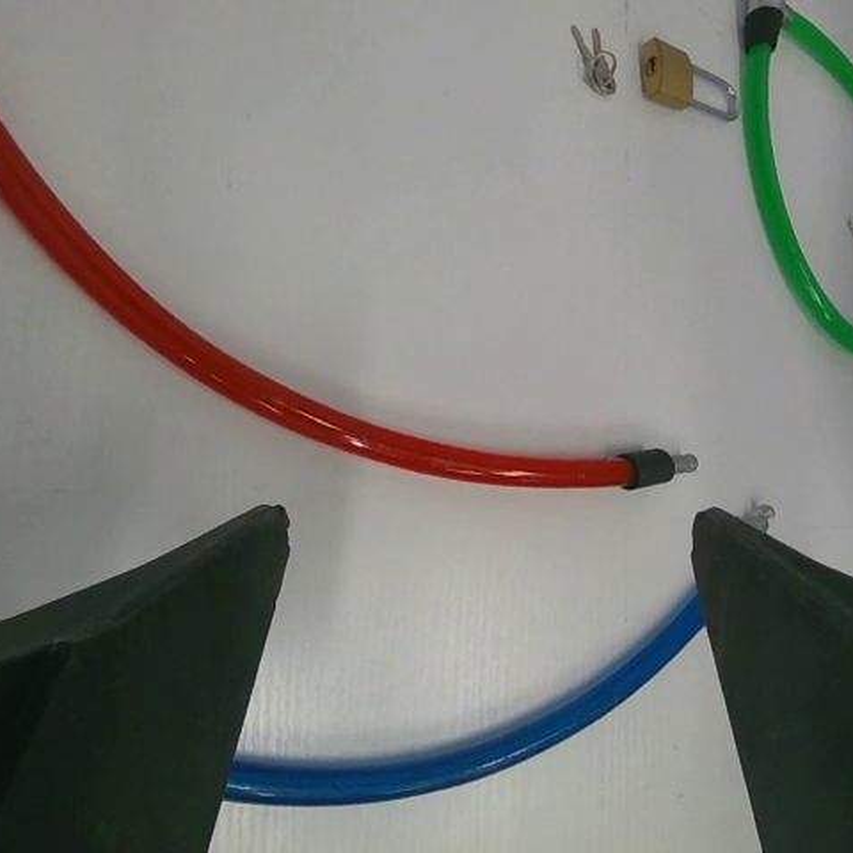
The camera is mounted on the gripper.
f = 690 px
Fingertips: closer than 0.2 m to the small brass padlock near x=670, y=71? Return JSON.
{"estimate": false}

